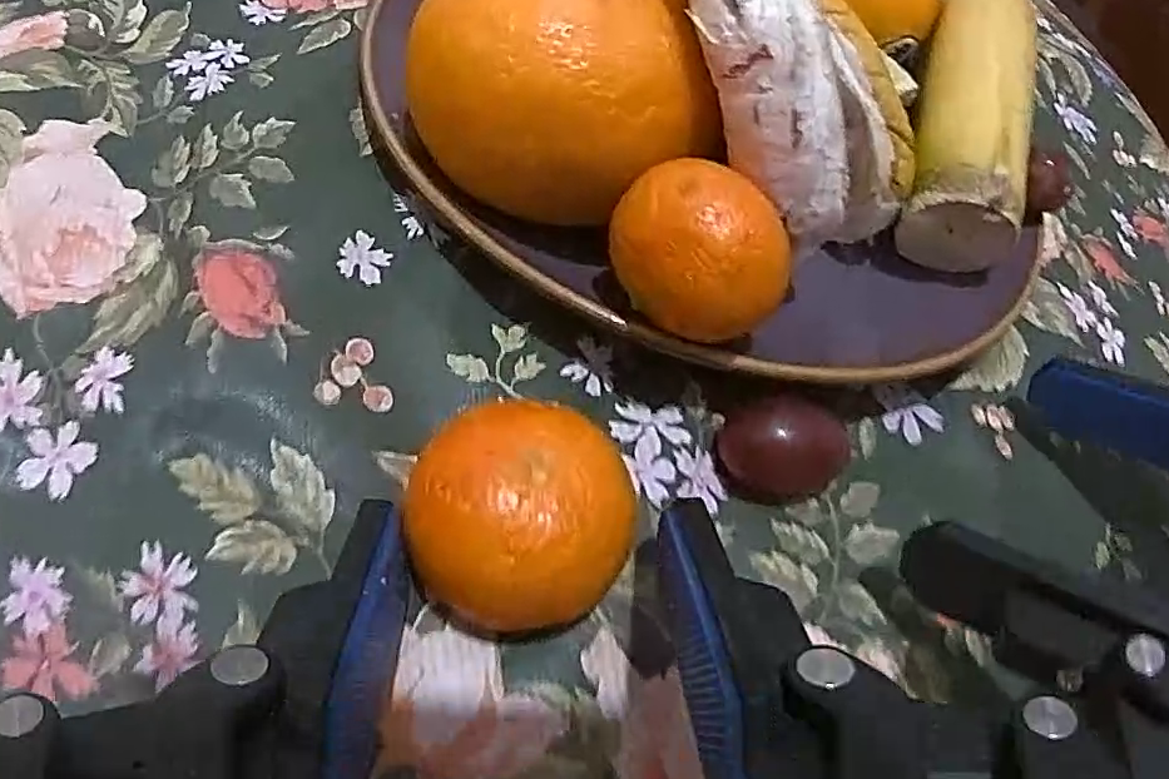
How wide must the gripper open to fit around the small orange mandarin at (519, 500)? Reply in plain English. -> I'd put it at 0.03 meters.
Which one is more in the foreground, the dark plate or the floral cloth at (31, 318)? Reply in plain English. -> Pretty sure it's the floral cloth.
